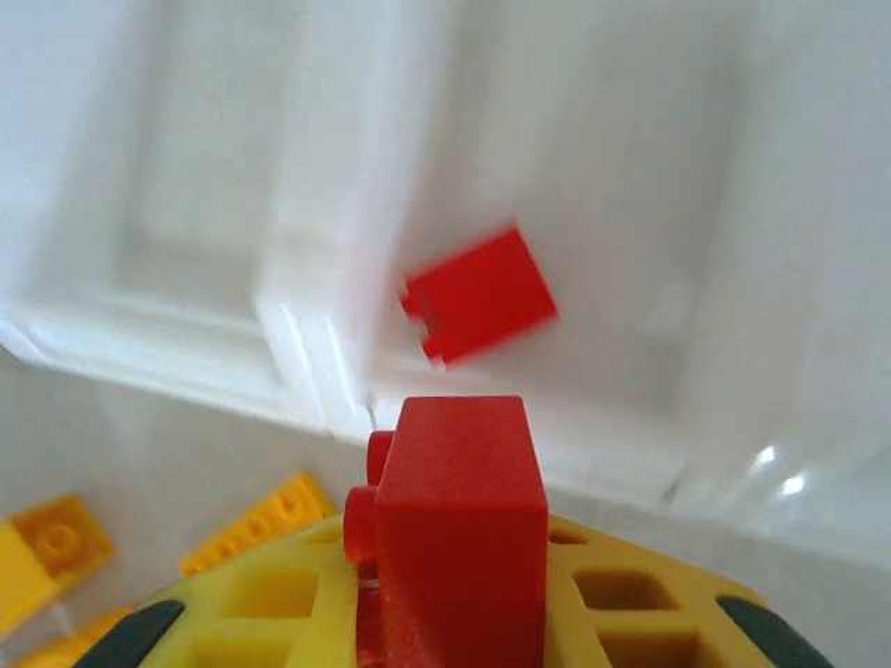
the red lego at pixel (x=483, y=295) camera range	16.7 centimeters.
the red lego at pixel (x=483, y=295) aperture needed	3.8 centimeters.
